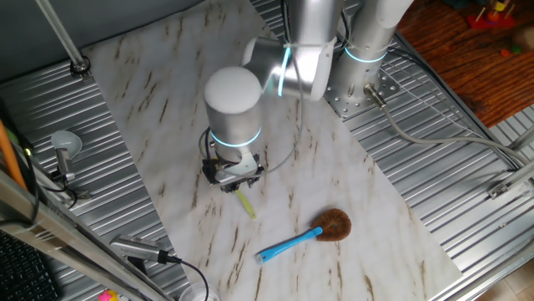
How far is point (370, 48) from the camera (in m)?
1.035
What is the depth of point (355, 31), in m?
1.024
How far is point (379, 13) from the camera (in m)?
0.925
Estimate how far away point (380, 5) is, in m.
0.895
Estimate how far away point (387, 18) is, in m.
0.938
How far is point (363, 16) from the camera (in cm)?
97.4
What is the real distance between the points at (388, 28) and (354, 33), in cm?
9.1
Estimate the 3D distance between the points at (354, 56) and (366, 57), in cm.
3.6
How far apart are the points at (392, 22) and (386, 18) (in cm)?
3.5
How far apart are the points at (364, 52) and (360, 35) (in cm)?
5.4
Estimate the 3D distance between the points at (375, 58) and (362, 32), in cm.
10.0
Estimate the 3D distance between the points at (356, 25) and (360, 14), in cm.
3.3
